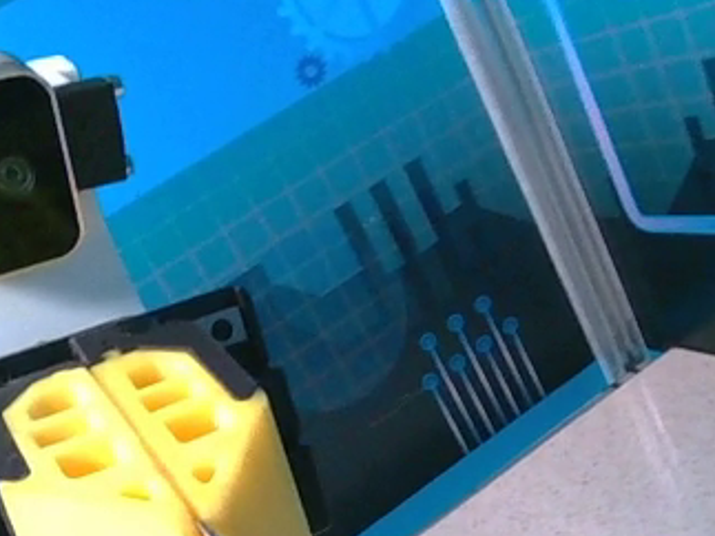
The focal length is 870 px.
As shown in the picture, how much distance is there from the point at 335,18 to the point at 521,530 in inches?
19.86

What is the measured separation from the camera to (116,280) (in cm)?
21.7

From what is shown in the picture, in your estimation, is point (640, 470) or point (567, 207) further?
point (567, 207)

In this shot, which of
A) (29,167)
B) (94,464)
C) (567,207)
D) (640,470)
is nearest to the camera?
(94,464)

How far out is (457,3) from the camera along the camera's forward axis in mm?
889

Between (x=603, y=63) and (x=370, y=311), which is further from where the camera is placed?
(x=370, y=311)

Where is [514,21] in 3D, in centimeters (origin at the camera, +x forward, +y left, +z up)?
(89.5, -15.1, 23.7)

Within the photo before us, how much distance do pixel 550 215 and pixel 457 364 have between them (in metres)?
0.183

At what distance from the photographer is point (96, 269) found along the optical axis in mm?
212

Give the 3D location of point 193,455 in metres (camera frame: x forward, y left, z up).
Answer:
(0.143, 0.028, -0.032)

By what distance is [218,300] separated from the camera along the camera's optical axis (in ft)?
0.736

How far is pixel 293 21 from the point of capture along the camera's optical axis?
0.838m

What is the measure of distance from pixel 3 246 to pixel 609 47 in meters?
0.713

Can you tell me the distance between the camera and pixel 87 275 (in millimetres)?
210

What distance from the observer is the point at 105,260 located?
214mm

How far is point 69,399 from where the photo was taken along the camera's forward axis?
0.166 metres

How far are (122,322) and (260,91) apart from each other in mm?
656

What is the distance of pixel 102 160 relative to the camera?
0.197 meters

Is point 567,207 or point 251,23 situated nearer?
point 251,23

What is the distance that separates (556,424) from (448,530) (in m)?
0.188

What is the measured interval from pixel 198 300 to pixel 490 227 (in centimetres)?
73.9

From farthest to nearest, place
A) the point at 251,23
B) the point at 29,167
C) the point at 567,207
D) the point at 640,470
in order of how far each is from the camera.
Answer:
the point at 567,207 > the point at 251,23 > the point at 640,470 > the point at 29,167

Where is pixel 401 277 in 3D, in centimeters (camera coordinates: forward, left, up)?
(90.0, -4.4, -1.2)
